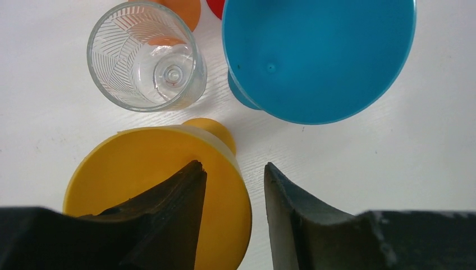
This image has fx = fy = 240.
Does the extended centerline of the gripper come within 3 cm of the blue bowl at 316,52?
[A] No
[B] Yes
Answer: [A]
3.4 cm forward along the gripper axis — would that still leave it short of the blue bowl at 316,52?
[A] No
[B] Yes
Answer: [B]
